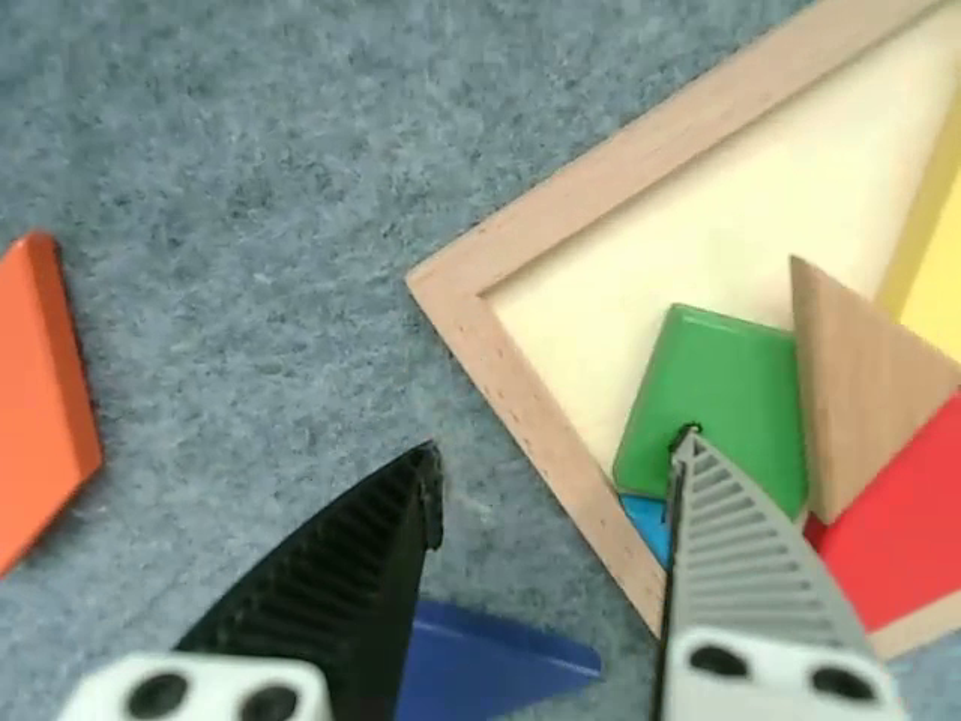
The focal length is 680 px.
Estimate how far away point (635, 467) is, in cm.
12.8
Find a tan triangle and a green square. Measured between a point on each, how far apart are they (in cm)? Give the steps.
Tan triangle: at (876, 382), depth ~ 11.1 cm
Green square: at (723, 371), depth ~ 12.0 cm
Difference across the image ~ 2.2 cm
Depth difference = 12.0 - 11.1 = 0.9 cm
Total distance = sqrt(difference across the image**2 + depth difference**2) = sqrt(2.2**2 + 0.9**2) = 2.4 cm
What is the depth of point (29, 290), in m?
0.122
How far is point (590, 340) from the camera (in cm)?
12.8
